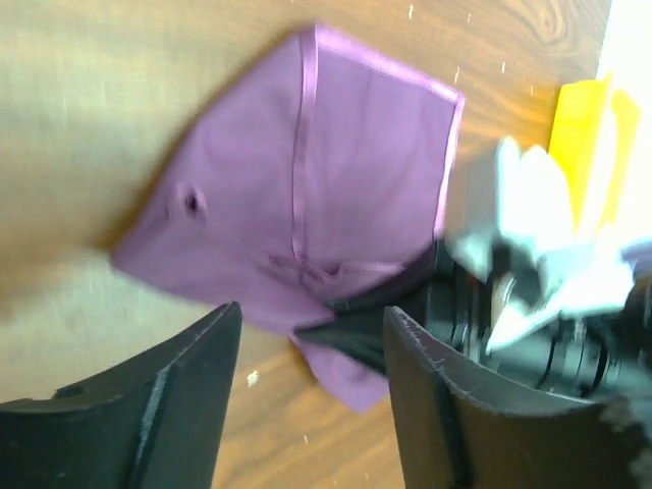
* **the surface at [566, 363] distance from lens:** 19.0 centimeters
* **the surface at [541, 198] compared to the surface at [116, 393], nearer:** the surface at [116, 393]
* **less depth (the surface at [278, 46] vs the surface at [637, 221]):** the surface at [278, 46]
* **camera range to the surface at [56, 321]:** 17.2 centimeters
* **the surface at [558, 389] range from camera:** 19.6 centimeters
